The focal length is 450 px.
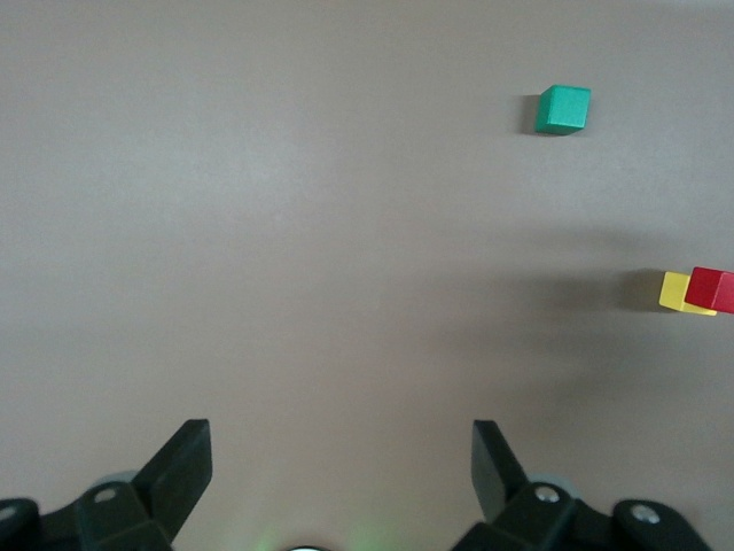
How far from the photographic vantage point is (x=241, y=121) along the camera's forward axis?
0.620 meters

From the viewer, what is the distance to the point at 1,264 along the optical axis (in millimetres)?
658

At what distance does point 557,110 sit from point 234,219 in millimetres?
460

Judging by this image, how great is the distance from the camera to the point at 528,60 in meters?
0.599

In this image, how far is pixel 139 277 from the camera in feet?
2.156

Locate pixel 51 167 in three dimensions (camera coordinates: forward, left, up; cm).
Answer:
(63.6, 46.1, 16.4)

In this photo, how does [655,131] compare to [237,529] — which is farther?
[237,529]

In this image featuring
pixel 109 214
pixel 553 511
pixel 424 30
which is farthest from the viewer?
pixel 109 214

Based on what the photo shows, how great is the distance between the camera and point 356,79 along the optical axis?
0.608m

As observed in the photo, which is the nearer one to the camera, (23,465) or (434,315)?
(434,315)

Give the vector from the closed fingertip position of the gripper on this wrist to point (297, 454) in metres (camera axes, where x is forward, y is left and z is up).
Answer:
(0.529, 0.104, -0.209)

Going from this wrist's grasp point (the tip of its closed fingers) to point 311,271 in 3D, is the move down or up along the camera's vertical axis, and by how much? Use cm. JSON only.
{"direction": "up", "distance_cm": 7.5}

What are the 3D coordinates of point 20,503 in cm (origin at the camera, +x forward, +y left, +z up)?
(10.2, 8.1, -5.2)

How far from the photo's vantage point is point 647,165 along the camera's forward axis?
0.618 meters

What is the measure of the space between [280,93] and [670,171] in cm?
55.6

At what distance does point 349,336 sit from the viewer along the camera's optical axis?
66.4cm

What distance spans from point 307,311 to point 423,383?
206 millimetres

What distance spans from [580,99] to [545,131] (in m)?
0.059

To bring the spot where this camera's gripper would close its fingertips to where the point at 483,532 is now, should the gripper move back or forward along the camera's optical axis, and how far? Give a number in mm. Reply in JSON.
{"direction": "back", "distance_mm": 79}

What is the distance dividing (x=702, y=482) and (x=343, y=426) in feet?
1.851

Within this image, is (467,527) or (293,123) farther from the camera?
(467,527)

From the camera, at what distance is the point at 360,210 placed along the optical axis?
63.6 cm

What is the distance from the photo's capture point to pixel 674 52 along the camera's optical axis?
59.5cm

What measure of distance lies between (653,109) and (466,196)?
0.280m

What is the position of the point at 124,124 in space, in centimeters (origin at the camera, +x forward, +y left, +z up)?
(62.4, 34.8, 22.1)

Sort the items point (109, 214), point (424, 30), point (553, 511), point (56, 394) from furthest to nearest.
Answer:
point (56, 394), point (109, 214), point (424, 30), point (553, 511)

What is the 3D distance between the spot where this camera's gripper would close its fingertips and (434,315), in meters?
0.503
